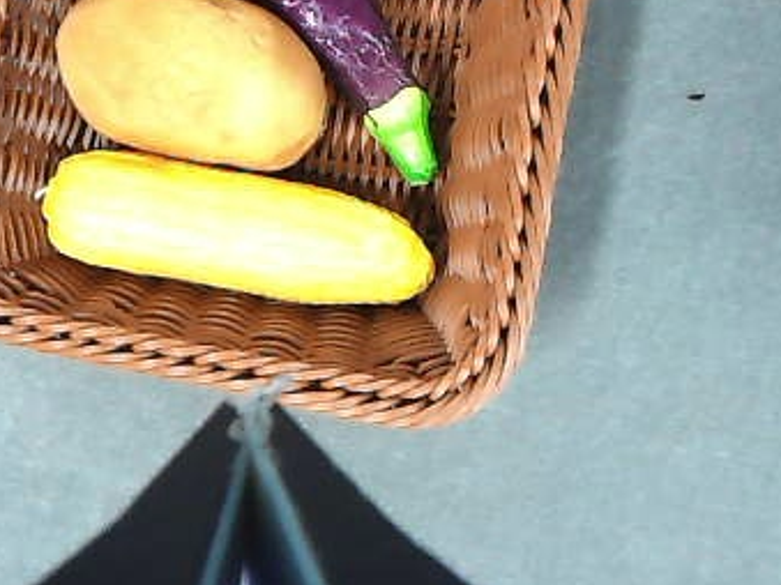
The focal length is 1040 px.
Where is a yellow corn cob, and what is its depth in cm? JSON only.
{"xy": [123, 210], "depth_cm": 33.8}
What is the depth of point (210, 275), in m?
0.34
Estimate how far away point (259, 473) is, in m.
0.11
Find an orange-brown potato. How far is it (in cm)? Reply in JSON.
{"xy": [180, 72], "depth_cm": 31.9}
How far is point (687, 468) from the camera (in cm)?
35.0
